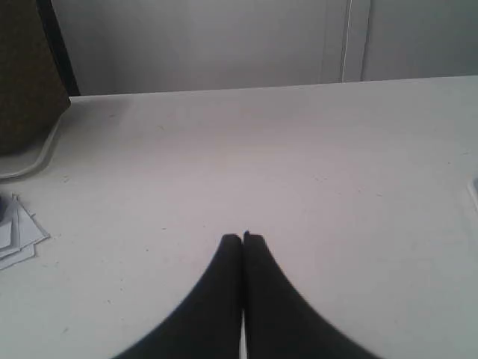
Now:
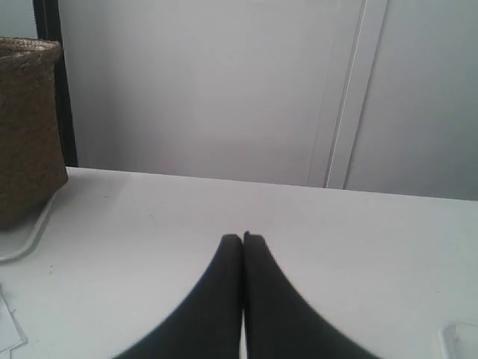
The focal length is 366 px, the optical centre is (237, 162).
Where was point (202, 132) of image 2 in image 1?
[204, 56]
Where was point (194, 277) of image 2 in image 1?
[209, 169]
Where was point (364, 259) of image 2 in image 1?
[384, 136]
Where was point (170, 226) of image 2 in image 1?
[180, 132]
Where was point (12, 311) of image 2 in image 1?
[31, 215]
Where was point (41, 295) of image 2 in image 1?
[58, 200]
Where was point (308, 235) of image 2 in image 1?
[322, 124]
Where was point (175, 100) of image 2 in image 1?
[170, 23]
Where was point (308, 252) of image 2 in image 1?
[324, 137]
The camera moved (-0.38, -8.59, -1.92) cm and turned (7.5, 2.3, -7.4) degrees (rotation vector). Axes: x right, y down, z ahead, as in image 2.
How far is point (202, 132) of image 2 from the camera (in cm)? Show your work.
Match in image 1: (204, 56)
Lens distortion: small
Without the rotation = (204, 56) rotated by (-7.5, -2.3, 7.4) degrees = (201, 102)
Parallax in y = 102 - 132 = -30 px
Pixels from centre = 102 - 162 = -60 px
Depth = (focal length * move down - pixels from centre * move ahead) / parallax = (366 * (-8.59) - (-60) * (-1.92)) / (-30) = (-3143.94 - 115.2) / (-30) = -3259.14 / (-30) = 108.6 cm
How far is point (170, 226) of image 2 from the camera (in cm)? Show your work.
Match in image 1: (180, 132)
Lens distortion: small
Without the rotation = (180, 132) rotated by (-7.5, -2.3, 7.4) degrees = (166, 172)
Parallax in y = 172 - 226 = -54 px
Pixels from centre = 172 - 162 = 10 px
Depth = (focal length * move down - pixels from centre * move ahead) / parallax = (366 * (-8.59) - 10 * (-1.92)) / (-54) = (-3143.94 - (-19.2)) / (-54) = -3124.74 / (-54) = 57.9 cm
